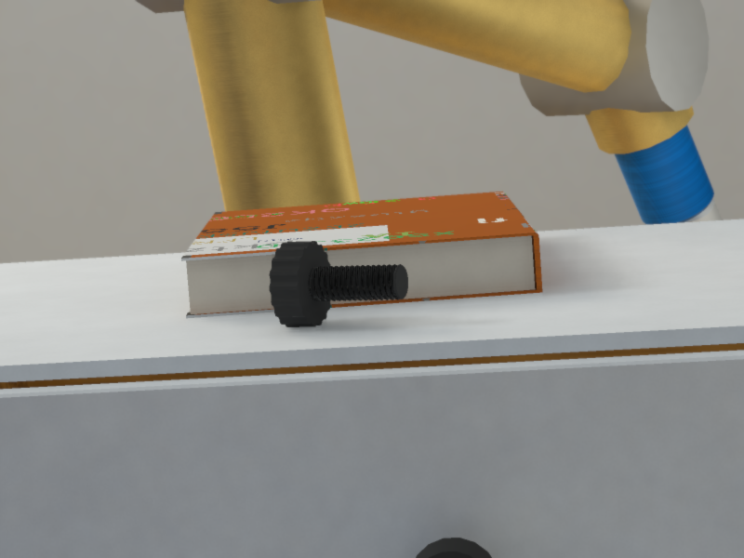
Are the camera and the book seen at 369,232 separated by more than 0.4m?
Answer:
Yes
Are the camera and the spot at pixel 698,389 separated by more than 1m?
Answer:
No
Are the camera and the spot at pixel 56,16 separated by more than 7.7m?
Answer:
No
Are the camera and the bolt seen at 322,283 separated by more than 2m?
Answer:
No
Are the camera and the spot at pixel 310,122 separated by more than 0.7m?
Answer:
Yes
